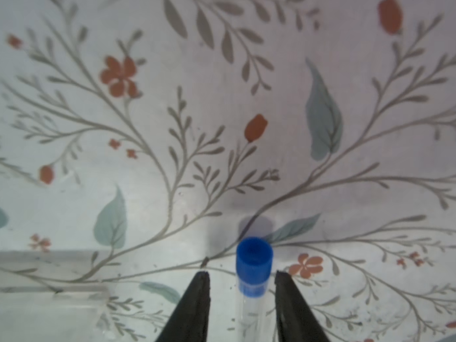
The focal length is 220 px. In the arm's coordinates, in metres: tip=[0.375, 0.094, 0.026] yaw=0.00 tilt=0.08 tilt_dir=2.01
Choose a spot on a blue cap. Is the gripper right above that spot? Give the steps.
Blue cap: pixel (254, 251)
Where the gripper would land: (240, 280)
Gap right in the image: about 0.007 m
Gap up in the image: about 0.014 m
Image right, in the arm's axes = (cos(yaw), sin(yaw)) = (cos(0.00), sin(0.00)) = (1.000, 0.000)
Image up, in the arm's axes = (-sin(yaw), cos(yaw)) = (0.000, 1.000)
Move = gap right * image right + gap up * image up = 0.007 * (1.000, 0.000) + 0.014 * (0.000, 1.000) = (0.007, 0.014) m
Target = tip + move = (0.375, 0.094) + (0.007, 0.014) = (0.382, 0.108) m
Length of the move = sqrt(0.007^2 + 0.014^2) = 0.016 m
Lined up (within 0.02 m)? 0.016 < 0.02, so yes
